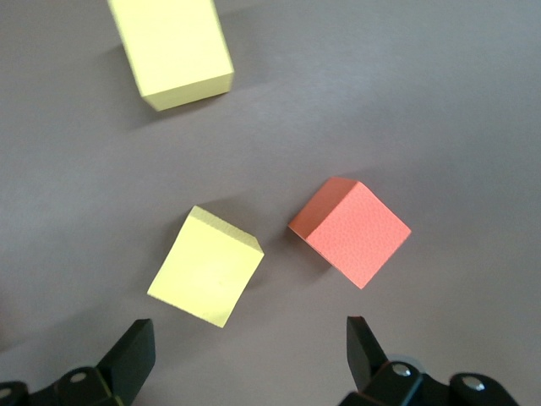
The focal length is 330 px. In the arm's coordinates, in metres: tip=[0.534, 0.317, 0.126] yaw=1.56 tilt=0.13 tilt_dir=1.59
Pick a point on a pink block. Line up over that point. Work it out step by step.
Pink block: pixel (344, 222)
Spot straight below the gripper: (243, 277)
Gap right in the image: about 0.075 m
Gap up in the image: about 0.037 m
Image right, in the arm's axes = (cos(yaw), sin(yaw)) = (cos(1.56), sin(1.56)) = (0.011, 1.000)
Image up, in the arm's axes = (-sin(yaw), cos(yaw)) = (-1.000, 0.011)
Move = gap right * image right + gap up * image up = 0.075 * (0.011, 1.000) + 0.037 * (-1.000, 0.011) = (-0.036, 0.075) m
Goal = tip + move = (0.534, 0.317) + (-0.036, 0.075) = (0.498, 0.392) m
Distance to move = sqrt((-0.036)^2 + 0.075^2) = 0.083 m
Already lined up (within 0.02 m)? 0.083 >= 0.02, so no
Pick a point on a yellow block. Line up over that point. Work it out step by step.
Yellow block: pixel (175, 46)
Spot straight below the gripper: (243, 277)
Gap right in the image: about -0.040 m
Gap up in the image: about 0.154 m
Image right, in the arm's axes = (cos(yaw), sin(yaw)) = (cos(1.56), sin(1.56)) = (0.011, 1.000)
Image up, in the arm's axes = (-sin(yaw), cos(yaw)) = (-1.000, 0.011)
Move = gap right * image right + gap up * image up = -0.040 * (0.011, 1.000) + 0.154 * (-1.000, 0.011) = (-0.154, -0.038) m
Goal = tip + move = (0.534, 0.317) + (-0.154, -0.038) = (0.380, 0.279) m
Distance to move = sqrt((-0.154)^2 + (-0.038)^2) = 0.159 m
Already lined up (within 0.02 m)? 0.159 >= 0.02, so no
